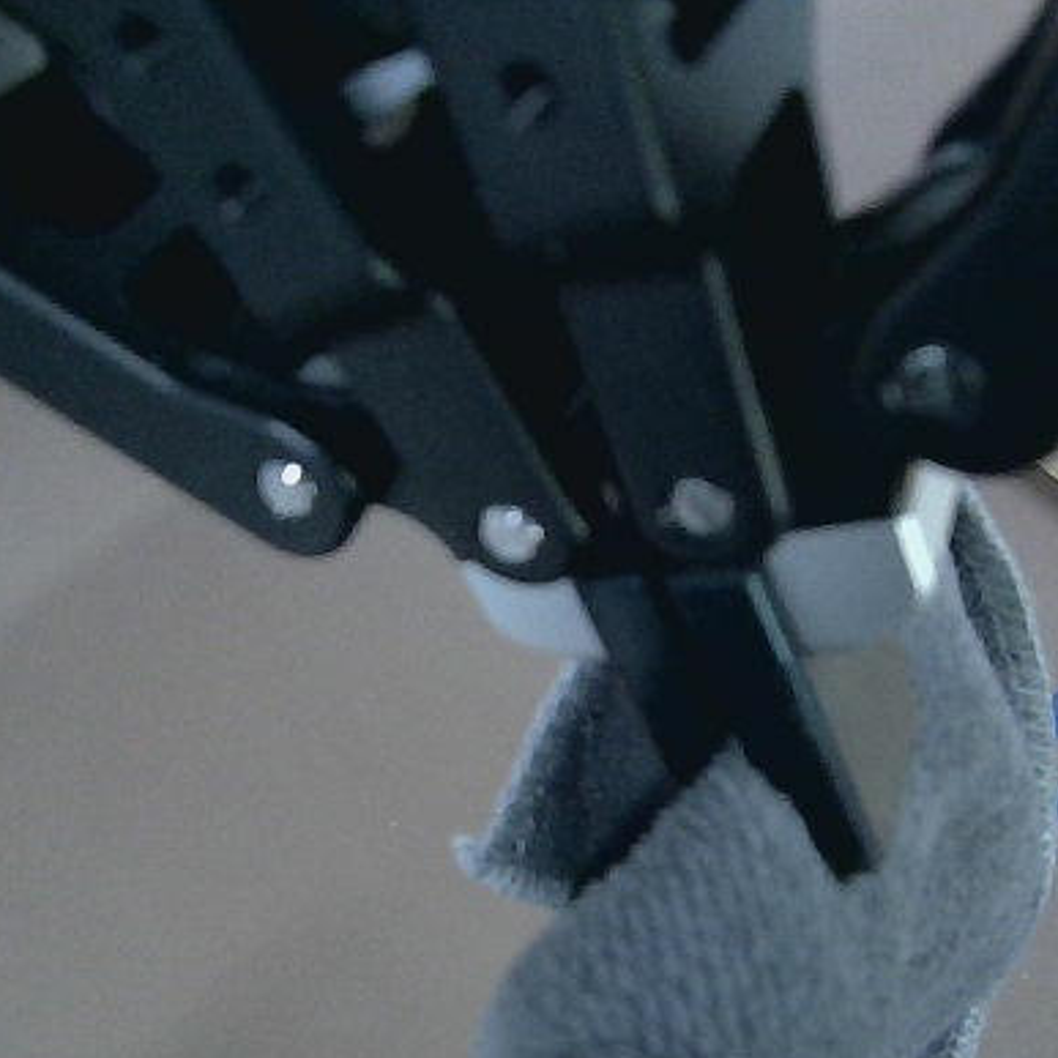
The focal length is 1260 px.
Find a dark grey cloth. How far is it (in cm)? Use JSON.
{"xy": [703, 1026], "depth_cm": 11.0}
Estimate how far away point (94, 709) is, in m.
0.42
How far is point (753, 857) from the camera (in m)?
0.11
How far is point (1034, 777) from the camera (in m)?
0.16
